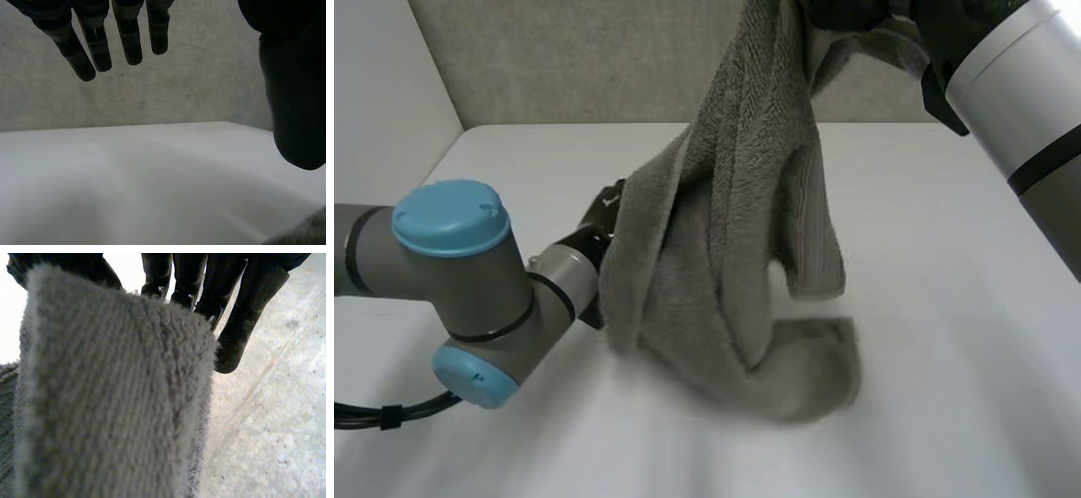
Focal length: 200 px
Query: Estimate, in the real 3D scene, the distance from point (234, 403) to point (254, 352). No need to be exact.
Result: About 22 cm, straight-line.
Query: Not the pixel distance, the real one: how far is point (238, 422) from point (261, 355)? No need to be exact.
Result: My estimate is 27 cm.
Query: Point (265, 330) and point (289, 402): distance? No need to be exact.
Result: ~31 cm
Query: Which is the more faraway one, point (265, 330) or point (238, 422)?
Result: Point (265, 330) sits farther back.
Query: Quick one: depth of point (234, 403)? No need to be exact.
Result: 70 cm.
Query: Which sits in front relative to the camera, point (289, 402) or point (261, 355)?
Result: Point (289, 402) is in front.
Query: Camera-to-point (254, 352) range? No need to be exact.
Result: 77 cm.
